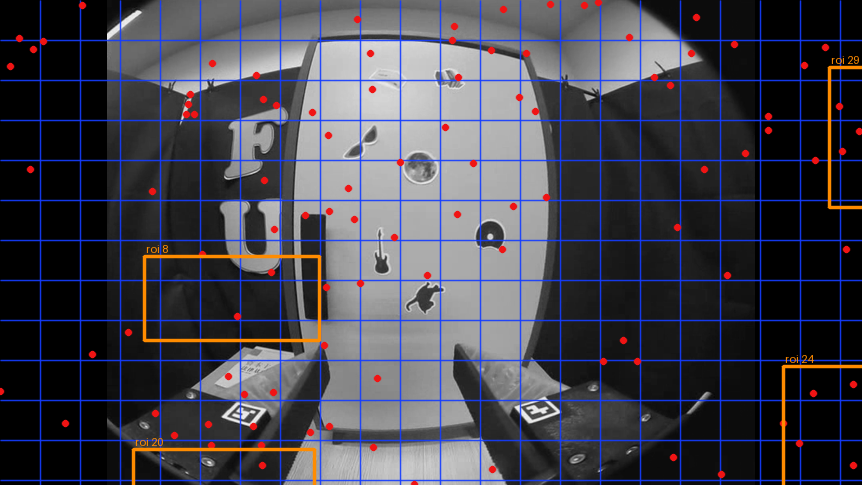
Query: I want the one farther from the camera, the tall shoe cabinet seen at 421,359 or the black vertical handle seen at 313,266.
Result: The tall shoe cabinet is more distant.
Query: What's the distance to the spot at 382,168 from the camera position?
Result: 25.3 cm from the camera.
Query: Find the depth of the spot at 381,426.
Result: About 28.8 cm.
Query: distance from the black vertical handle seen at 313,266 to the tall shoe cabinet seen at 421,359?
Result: Roughly 17.4 cm in a straight line.
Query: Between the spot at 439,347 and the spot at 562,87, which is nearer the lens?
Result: The spot at 439,347 is the nearer one.
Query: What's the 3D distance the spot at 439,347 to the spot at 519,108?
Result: That's roughly 33.7 cm.
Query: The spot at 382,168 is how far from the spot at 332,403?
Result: Straight line: 34.6 cm.
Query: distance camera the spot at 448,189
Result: The depth is 26.4 cm.
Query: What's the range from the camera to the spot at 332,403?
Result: I'd say 27.0 cm.
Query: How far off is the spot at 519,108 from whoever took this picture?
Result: The camera is 26.6 cm from the spot at 519,108.
